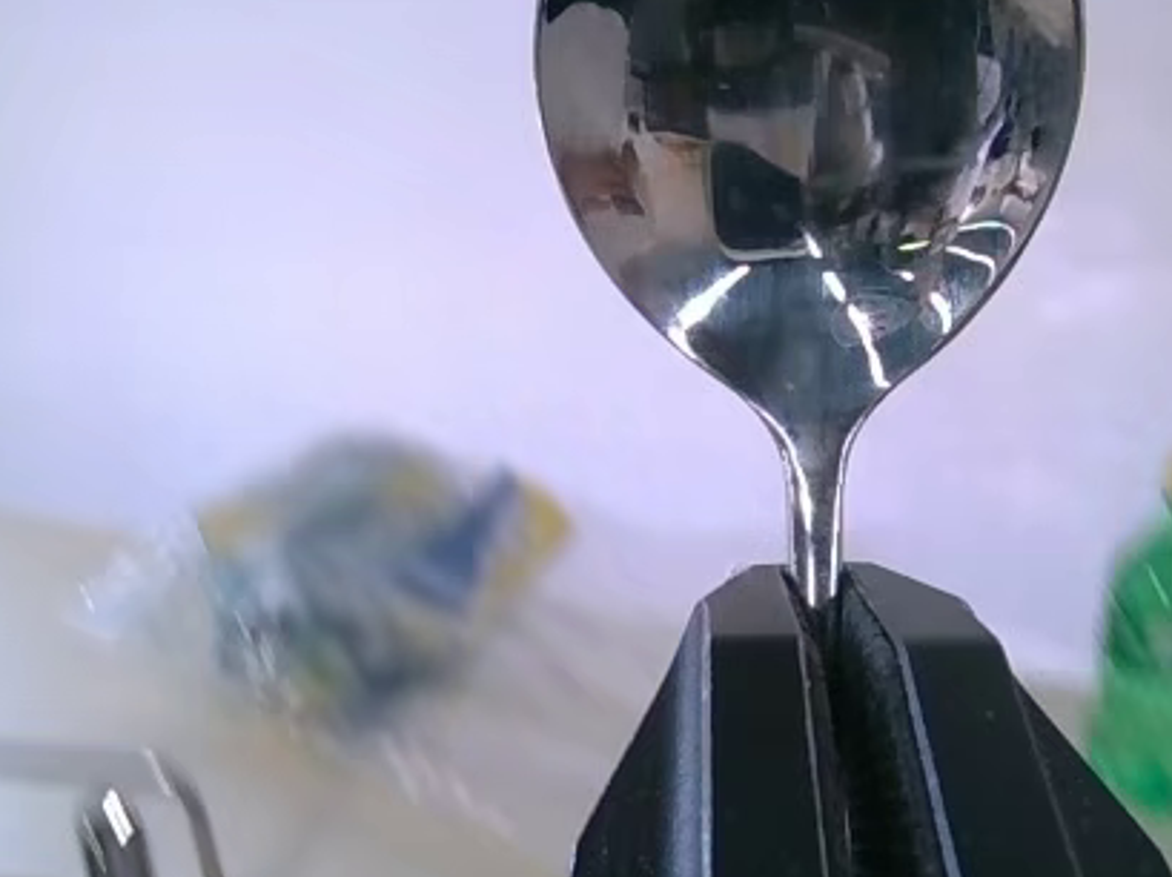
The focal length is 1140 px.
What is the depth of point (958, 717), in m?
0.07
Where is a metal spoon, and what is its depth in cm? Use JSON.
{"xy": [812, 44], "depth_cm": 10.0}
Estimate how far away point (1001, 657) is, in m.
0.07
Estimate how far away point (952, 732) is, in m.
0.07
